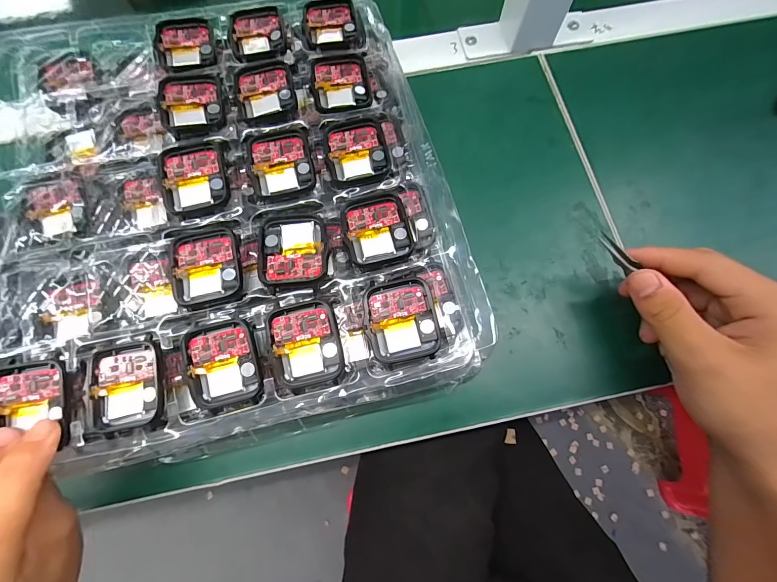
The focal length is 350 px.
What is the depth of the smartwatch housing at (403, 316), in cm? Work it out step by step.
Edge pixels: (403, 280), (403, 361)
True span ≈ 4.4 cm
Span in the image = 361 - 280 = 81 px
Depth = focal length * true span / span in the image = 350 * 4.4 / 81 = 19.0 cm
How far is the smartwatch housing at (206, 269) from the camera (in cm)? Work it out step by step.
Edge pixels: (207, 233), (207, 305)
True span ≈ 4.1 cm
Span in the image = 305 - 233 = 72 px
Depth = focal length * true span / span in the image = 350 * 4.1 / 72 = 19.9 cm
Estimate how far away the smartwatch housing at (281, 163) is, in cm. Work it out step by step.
Edge pixels: (278, 128), (278, 198)
True span ≈ 4.3 cm
Span in the image = 198 - 128 = 70 px
Depth = focal length * true span / span in the image = 350 * 4.3 / 70 = 21.5 cm
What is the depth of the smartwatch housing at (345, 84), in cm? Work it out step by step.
Edge pixels: (311, 85), (369, 85)
True span ≈ 3.8 cm
Span in the image = 369 - 311 = 58 px
Depth = focal length * true span / span in the image = 350 * 3.8 / 58 = 22.9 cm
